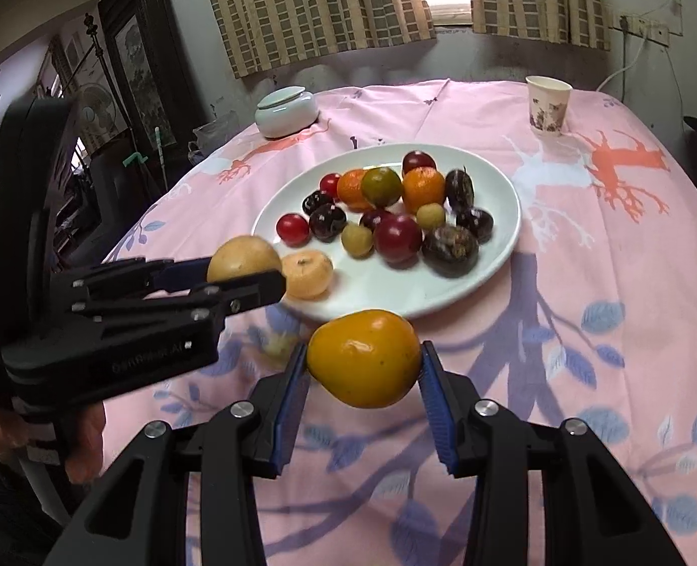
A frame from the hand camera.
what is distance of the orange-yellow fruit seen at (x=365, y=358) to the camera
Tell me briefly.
Depth: 0.101 m.
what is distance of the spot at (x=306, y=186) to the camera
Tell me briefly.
Maybe 0.353 m.
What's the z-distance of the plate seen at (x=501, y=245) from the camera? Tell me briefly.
Its depth is about 0.215 m.
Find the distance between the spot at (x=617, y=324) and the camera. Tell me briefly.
Its depth is about 0.163 m.
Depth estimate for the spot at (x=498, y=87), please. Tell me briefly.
Close to 0.503 m.
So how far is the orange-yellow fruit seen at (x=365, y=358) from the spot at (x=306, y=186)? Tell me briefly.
Around 0.294 m, point to point.
